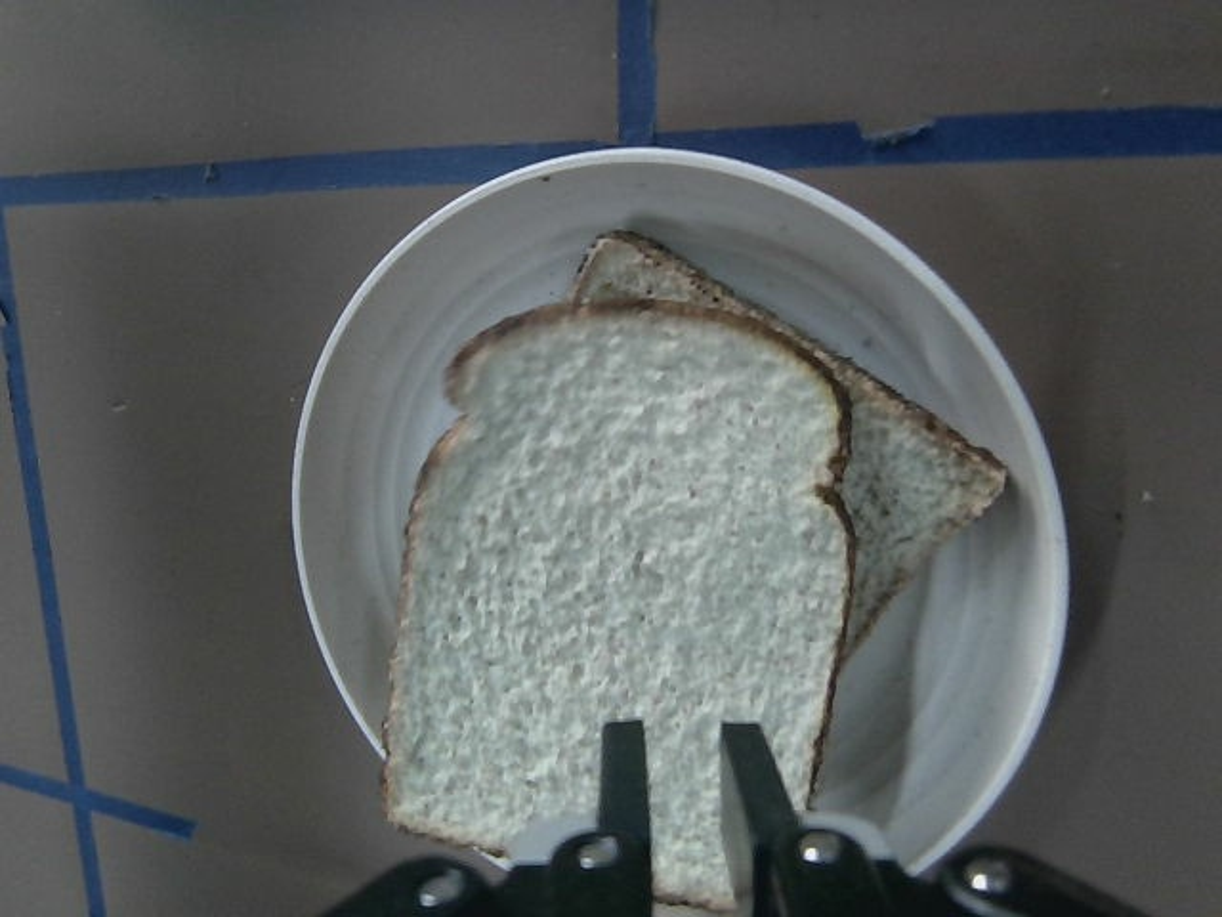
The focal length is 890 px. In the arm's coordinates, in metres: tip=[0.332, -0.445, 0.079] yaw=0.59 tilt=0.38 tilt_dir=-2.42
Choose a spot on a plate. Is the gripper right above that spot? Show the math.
Plate: at (944, 692)
Going straight down, the gripper lands at: (729, 698)
Error right in the picture ≈ 0.044 m
Error up in the picture ≈ -0.006 m
Picture right, in the arm's axes = (cos(yaw), sin(yaw)) = (cos(0.59), sin(0.59)) = (0.831, 0.556)
Picture up, in the arm's axes = (-sin(yaw), cos(yaw)) = (-0.556, 0.831)
Move = error right × picture right + error up × picture up = 0.044 × (0.831, 0.556) + (-0.006) × (-0.556, 0.831) = (0.040, 0.019) m
Goal = tip + move = (0.332, -0.445) + (0.040, 0.019) = (0.372, -0.426) m
Length of the move = √(0.040² + 0.019²) = 0.044 m
Lined up (within 0.02 m)? 0.044 ≥ 0.02, so no
